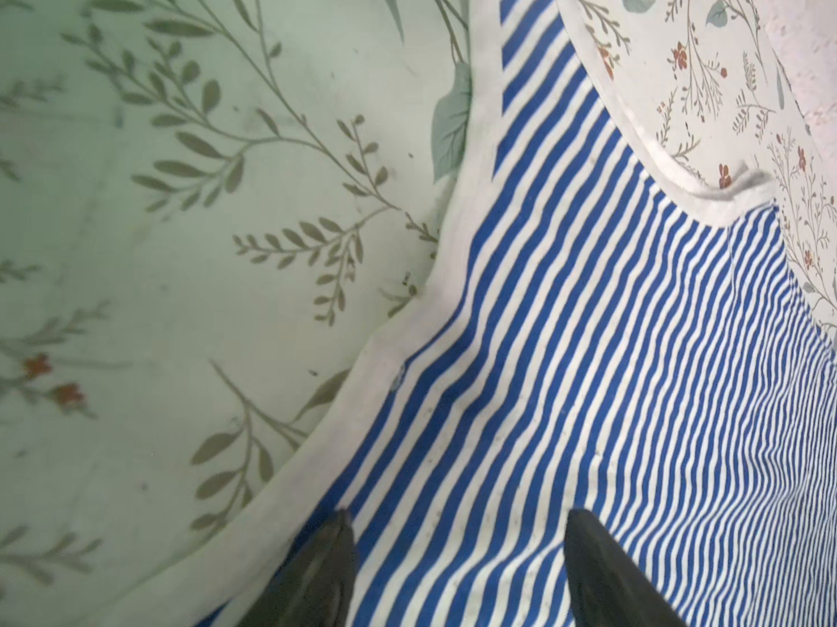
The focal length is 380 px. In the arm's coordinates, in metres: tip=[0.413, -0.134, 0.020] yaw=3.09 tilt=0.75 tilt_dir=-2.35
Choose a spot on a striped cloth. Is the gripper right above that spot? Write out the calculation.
Striped cloth: at (629, 380)
Spot straight below the gripper: (430, 508)
Gap right in the picture ≈ 0.094 m
Gap up in the picture ≈ 0.029 m
Picture right, in the arm's axes = (cos(yaw), sin(yaw)) = (cos(3.09), sin(3.09)) = (-0.999, 0.052)
Picture up, in the arm's axes = (-sin(yaw), cos(yaw)) = (-0.052, -0.999)
Move = gap right × picture right + gap up × picture up = 0.094 × (-0.999, 0.052) + 0.029 × (-0.052, -0.999) = (-0.095, -0.024) m
New position = tip + move = (0.413, -0.134) + (-0.095, -0.024) = (0.318, -0.158) m
Length of the move = √((-0.095)² + (-0.024)²) = 0.098 m
Lined up (within 0.02 m)? 0.098 ≥ 0.02, so no
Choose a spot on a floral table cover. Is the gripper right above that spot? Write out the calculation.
Floral table cover: at (210, 139)
Spot straight below the gripper: (430, 508)
Gap right in the picture ≈ -0.056 m
Gap up in the picture ≈ 0.087 m
Picture right, in the arm's axes = (cos(yaw), sin(yaw)) = (cos(3.09), sin(3.09)) = (-0.999, 0.052)
Picture up, in the arm's axes = (-sin(yaw), cos(yaw)) = (-0.052, -0.999)
Move = gap right × picture right + gap up × picture up = -0.056 × (-0.999, 0.052) + 0.087 × (-0.052, -0.999) = (0.051, -0.090) m
New position = tip + move = (0.413, -0.134) + (0.051, -0.090) = (0.464, -0.224) m
Length of the move = √(0.051² + (-0.090)²) = 0.103 m
Lined up (within 0.02 m)? 0.103 ≥ 0.02, so no
